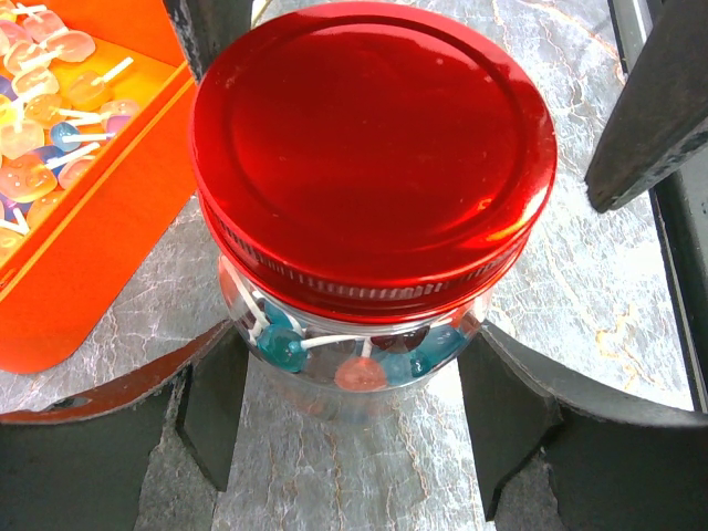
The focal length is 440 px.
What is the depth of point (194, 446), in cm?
9.3
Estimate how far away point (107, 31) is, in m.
0.260
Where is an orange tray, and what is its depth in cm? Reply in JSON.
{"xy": [74, 262], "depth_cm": 16.6}
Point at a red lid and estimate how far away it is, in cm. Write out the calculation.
Pixel: (374, 144)
Endpoints: (194, 162), (555, 162)
Apparent size = 555 - 194 = 361 px
True size ≈ 5.8 cm
Distance = focal length × true size / apparent size = 440 × 5.8 / 361 = 7.1 cm
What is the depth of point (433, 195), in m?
0.067
